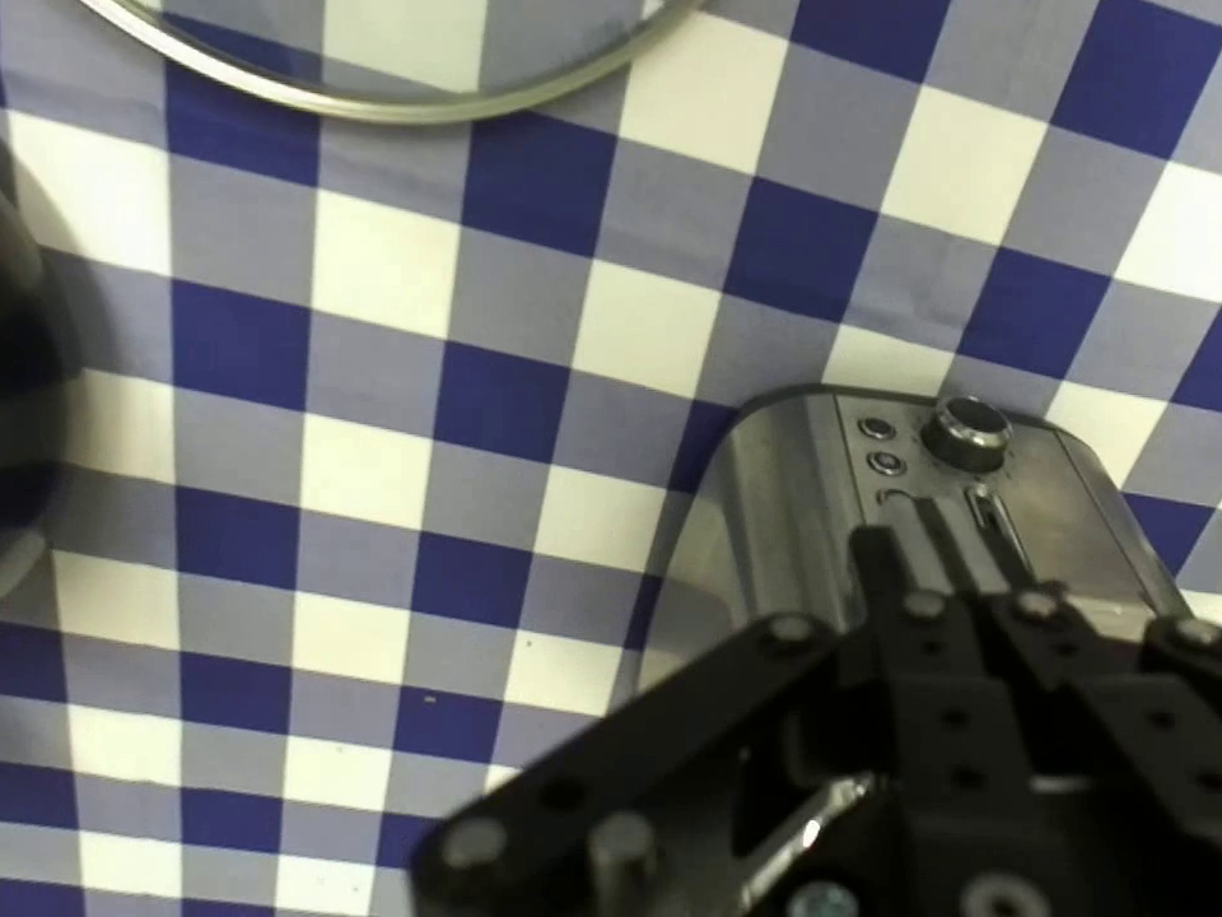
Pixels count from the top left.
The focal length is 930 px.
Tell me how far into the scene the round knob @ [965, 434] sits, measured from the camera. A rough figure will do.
About 29cm.

